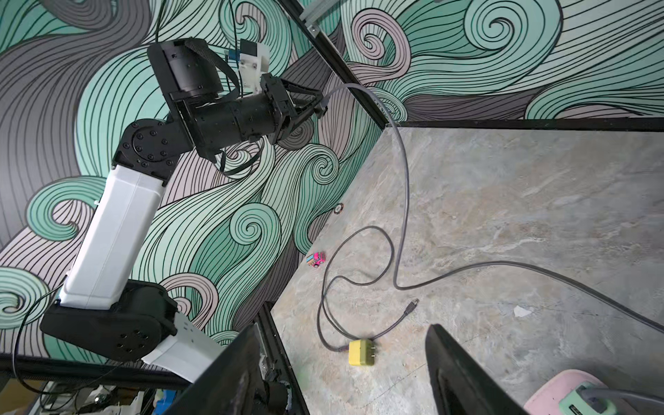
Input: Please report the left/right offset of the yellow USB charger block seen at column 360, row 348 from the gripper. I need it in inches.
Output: 1.7 in right, approximately.
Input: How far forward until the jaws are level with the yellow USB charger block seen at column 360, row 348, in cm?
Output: It's 23.0 cm.
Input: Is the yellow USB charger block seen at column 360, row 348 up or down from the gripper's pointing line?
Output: The gripper should go down.
